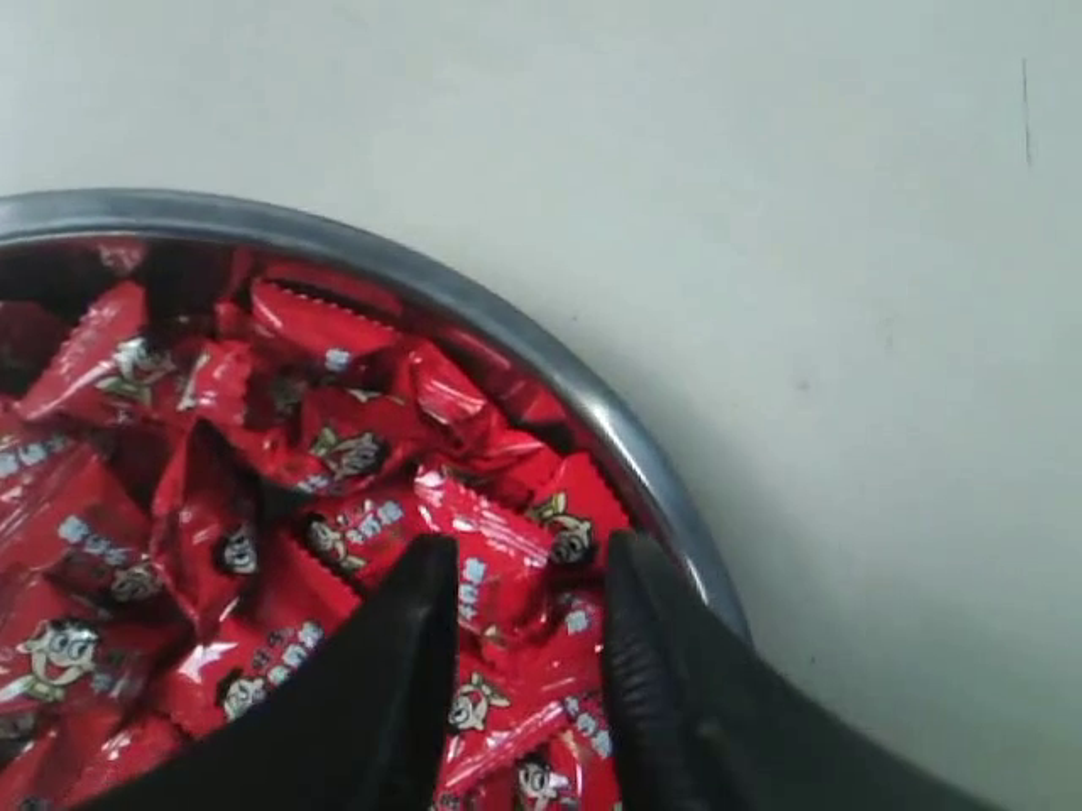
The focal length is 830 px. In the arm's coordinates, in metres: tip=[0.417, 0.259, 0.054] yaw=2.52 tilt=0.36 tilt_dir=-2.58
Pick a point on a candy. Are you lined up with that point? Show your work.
Candy: pixel (509, 566)
Going straight down, the gripper lands at: (503, 534)
Gap right in the image ≈ 0.002 m
Gap up in the image ≈ -0.006 m
Image right, in the arm's axes = (cos(yaw), sin(yaw)) = (cos(2.52), sin(2.52)) = (-0.813, 0.582)
Image up, in the arm's axes = (-sin(yaw), cos(yaw)) = (-0.582, -0.813)
Move = gap right × image right + gap up × image up = 0.002 × (-0.813, 0.582) + (-0.006) × (-0.582, -0.813) = (0.002, 0.006) m
Target = tip + move = (0.417, 0.259) + (0.002, 0.006) = (0.419, 0.265) m
Distance to move = √(0.002² + 0.006²) = 0.006 m
Lined up (within 0.02 m)? 0.006 < 0.02, so yes
